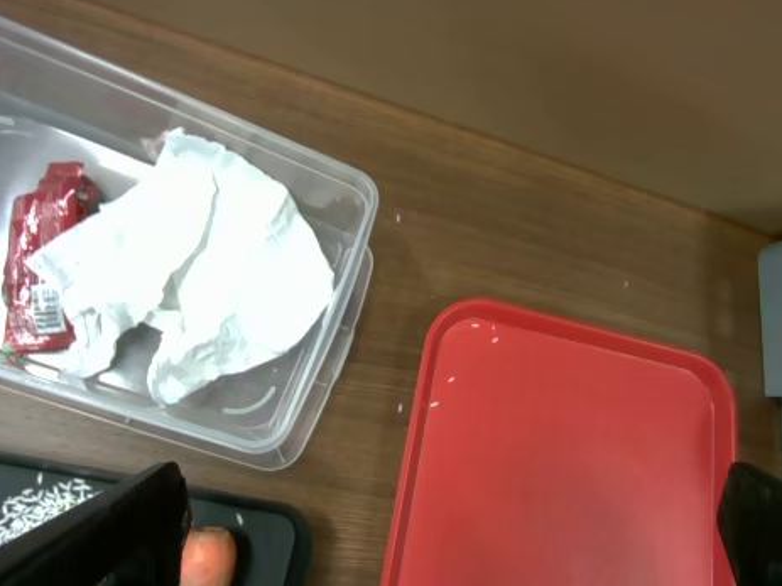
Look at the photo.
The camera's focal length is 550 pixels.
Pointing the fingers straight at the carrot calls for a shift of 15.0 cm left and 21.6 cm down.
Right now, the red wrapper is 38.9 cm from the gripper tips.
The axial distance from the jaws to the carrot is 15.1 cm.
